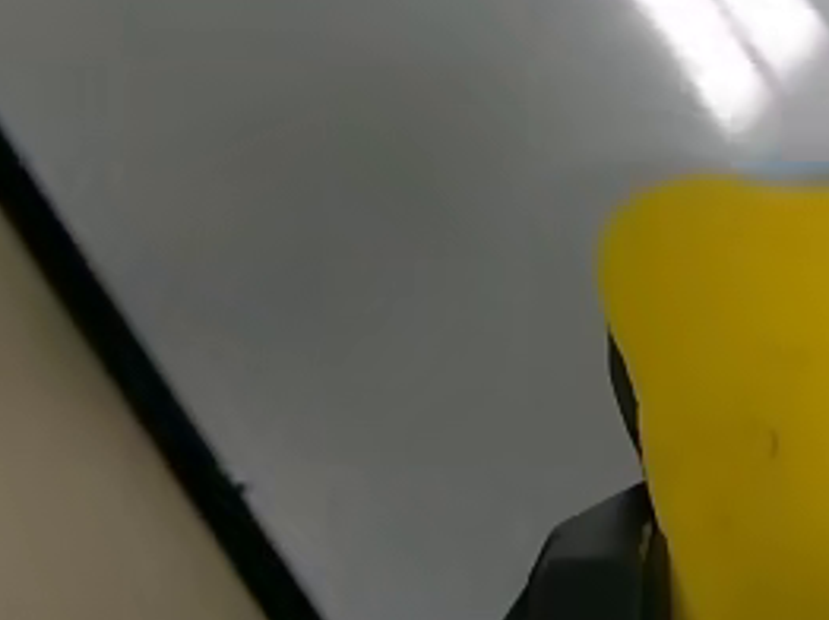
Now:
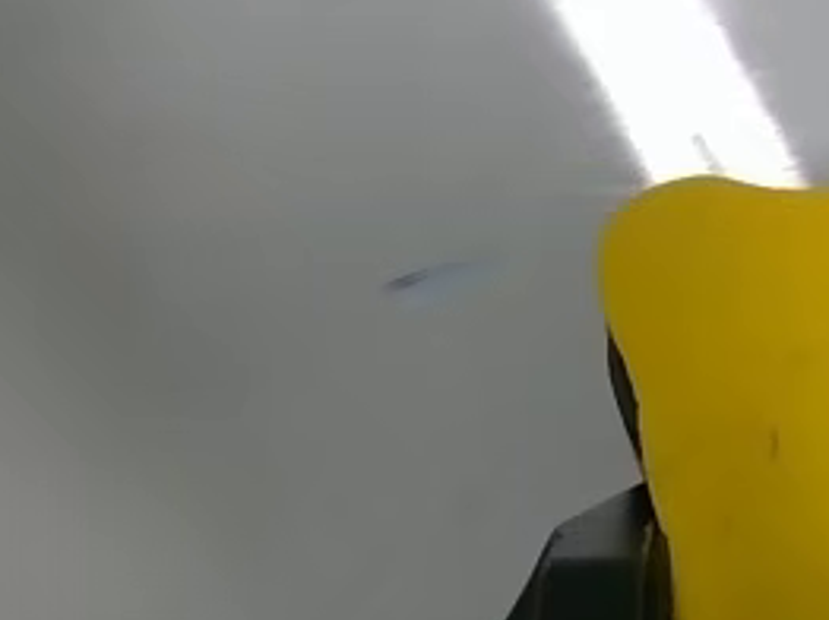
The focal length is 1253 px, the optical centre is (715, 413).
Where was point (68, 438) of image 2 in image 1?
out of view
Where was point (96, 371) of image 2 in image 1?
out of view
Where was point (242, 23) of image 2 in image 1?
out of view
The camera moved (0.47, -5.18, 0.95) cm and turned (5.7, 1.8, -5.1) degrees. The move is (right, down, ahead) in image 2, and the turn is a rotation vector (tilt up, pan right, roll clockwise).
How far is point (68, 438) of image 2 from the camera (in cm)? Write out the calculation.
Match in image 1: out of view, so can't triangulate
Depth ~ 11.9 cm
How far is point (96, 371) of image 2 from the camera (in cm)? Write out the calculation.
Match in image 1: out of view, so can't triangulate
Depth ~ 12.0 cm
